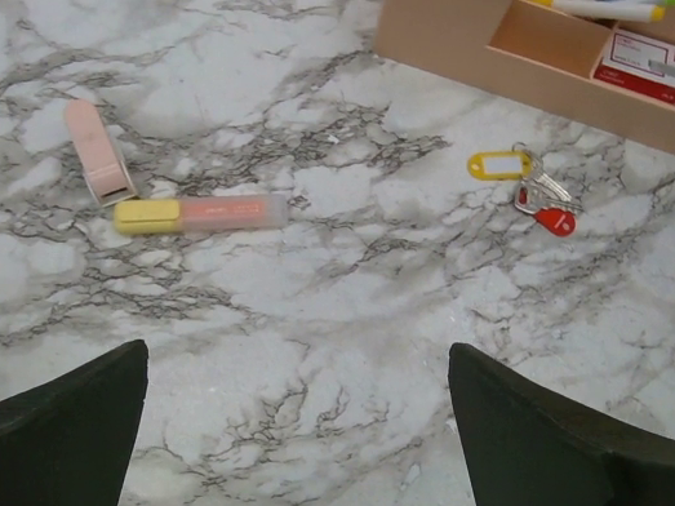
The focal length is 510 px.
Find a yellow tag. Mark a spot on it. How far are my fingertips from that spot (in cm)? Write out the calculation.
Where the fingertips would meet: pixel (297, 354), depth ≈ 14.9 cm
Yellow tag: pixel (501, 164), depth ≈ 38.5 cm
Forward = object depth − fingertip depth = 38.5 − 14.9 = 23.6 cm
Right of the fingertips ≈ 14.5 cm
Down from the fingertips ≈ -11.5 cm
Distance = √(forward² + right² + down²) = √(23.6² + 14.5² + (-11.5)²) = 30.0 cm
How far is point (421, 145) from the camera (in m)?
0.388
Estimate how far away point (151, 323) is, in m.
0.335
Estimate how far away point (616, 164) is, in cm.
39.8
